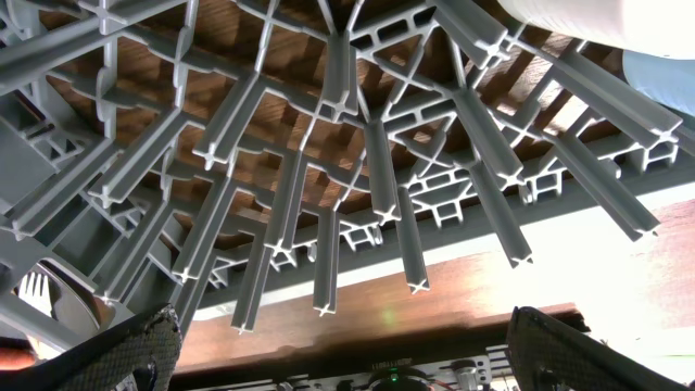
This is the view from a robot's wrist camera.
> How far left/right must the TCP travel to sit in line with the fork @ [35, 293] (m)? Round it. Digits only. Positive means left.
+0.19
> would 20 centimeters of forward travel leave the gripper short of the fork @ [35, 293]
No.
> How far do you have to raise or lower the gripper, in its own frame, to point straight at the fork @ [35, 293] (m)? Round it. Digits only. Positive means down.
+0.07
